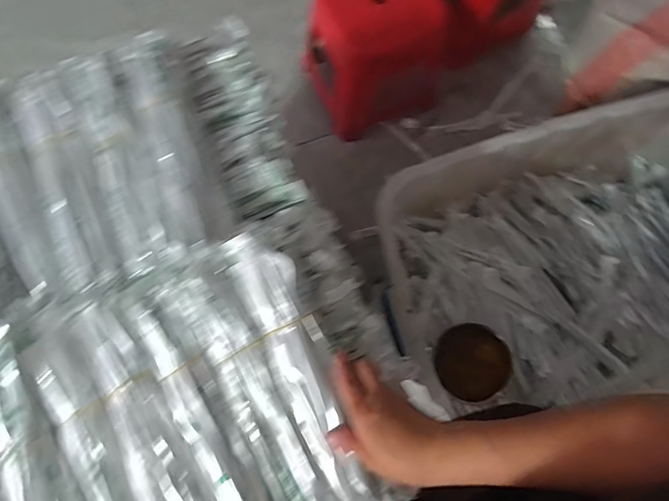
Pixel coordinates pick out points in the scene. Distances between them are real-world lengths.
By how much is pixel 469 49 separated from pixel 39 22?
118.2 centimetres

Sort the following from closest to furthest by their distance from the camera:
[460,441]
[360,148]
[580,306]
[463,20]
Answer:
1. [460,441]
2. [580,306]
3. [463,20]
4. [360,148]

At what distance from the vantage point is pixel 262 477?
16.33 inches

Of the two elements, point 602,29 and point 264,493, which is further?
point 602,29

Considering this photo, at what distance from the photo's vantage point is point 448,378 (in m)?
0.784

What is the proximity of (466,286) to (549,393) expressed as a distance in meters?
0.236

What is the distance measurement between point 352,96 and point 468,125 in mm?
352

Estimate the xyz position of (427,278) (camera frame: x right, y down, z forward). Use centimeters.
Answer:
(18.0, 5.5, 89.8)

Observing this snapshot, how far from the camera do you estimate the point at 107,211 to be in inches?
18.91

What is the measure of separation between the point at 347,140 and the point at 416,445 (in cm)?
98.4

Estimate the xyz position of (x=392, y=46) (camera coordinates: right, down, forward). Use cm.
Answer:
(13.3, -46.6, 105.2)

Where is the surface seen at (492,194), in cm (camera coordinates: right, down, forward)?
(34.6, -12.3, 101.4)

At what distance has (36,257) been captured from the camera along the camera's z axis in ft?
1.554

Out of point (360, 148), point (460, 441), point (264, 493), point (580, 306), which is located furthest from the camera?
point (360, 148)

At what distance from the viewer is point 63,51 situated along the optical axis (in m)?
1.308

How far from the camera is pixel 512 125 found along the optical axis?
127.7 cm

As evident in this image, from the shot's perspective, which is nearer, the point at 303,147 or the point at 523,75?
the point at 303,147

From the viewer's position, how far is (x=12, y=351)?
42.7 cm

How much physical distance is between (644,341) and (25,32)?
169.7 cm

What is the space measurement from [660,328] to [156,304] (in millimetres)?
892

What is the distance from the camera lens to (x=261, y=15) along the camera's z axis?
1.309 metres

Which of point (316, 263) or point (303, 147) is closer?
point (316, 263)

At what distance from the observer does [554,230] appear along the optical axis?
0.944 metres
